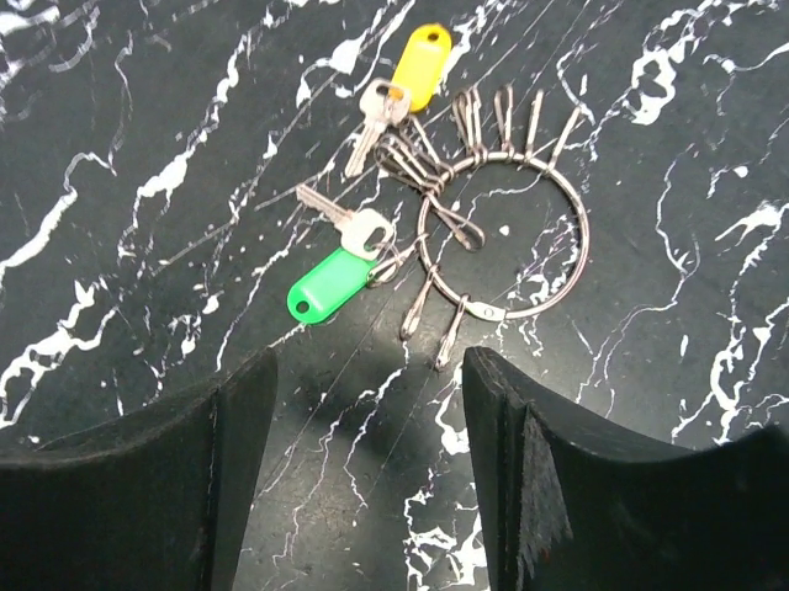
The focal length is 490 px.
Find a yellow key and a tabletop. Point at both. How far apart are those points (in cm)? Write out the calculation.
Yellow key: at (419, 64), depth ≈ 24.5 cm
Tabletop: at (148, 148), depth ≈ 24.1 cm
Gap across the image ≈ 14.3 cm
Depth gap = 24.5 − 24.1 = 0.4 cm
Straight-line distance = √(gap across the image² + depth gap²) = √(14.3² + 0.4²) = 14.3 cm
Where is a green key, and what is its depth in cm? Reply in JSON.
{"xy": [331, 286], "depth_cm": 22.8}
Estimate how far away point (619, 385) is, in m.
0.229
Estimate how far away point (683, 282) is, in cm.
23.5
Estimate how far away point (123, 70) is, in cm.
24.6
